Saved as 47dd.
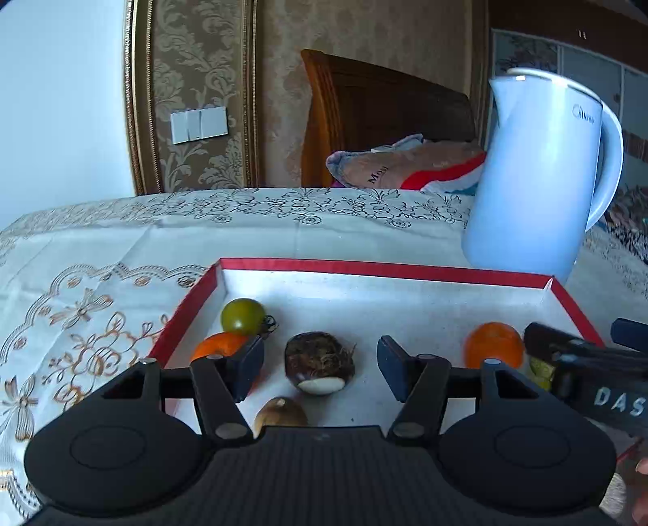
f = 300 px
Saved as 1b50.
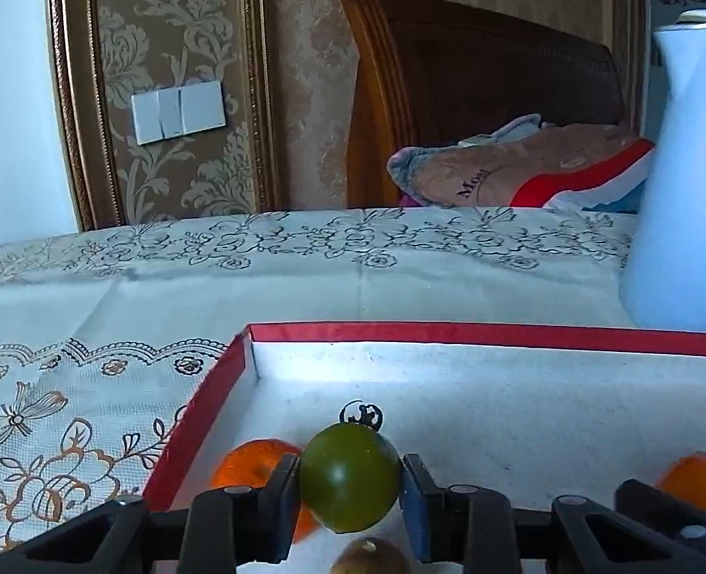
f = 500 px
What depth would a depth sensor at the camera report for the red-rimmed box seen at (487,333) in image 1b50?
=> The red-rimmed box seen at (487,333) in image 1b50 lies at roughly 25 centimeters from the camera.
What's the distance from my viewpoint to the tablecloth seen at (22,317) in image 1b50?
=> Seen from the camera, the tablecloth seen at (22,317) in image 1b50 lies at a depth of 35 centimeters.
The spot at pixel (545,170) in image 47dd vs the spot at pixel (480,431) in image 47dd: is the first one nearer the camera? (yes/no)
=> no
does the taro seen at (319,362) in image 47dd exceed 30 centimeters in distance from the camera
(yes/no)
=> no
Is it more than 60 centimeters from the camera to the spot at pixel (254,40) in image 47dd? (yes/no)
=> yes
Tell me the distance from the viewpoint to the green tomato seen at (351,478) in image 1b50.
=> The green tomato seen at (351,478) in image 1b50 appears at a camera distance of 13 centimeters.
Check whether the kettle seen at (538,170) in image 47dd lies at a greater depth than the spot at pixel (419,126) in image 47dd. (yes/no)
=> no
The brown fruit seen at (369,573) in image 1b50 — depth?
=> The camera's distance to the brown fruit seen at (369,573) in image 1b50 comes out to 14 centimeters.
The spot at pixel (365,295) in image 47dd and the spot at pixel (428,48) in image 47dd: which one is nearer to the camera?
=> Of the spot at pixel (365,295) in image 47dd and the spot at pixel (428,48) in image 47dd, nearest the camera position is the spot at pixel (365,295) in image 47dd.
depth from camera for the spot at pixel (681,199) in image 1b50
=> The distance from the camera to the spot at pixel (681,199) in image 1b50 is 27 centimeters.
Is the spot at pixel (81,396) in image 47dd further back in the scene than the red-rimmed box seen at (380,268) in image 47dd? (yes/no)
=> no
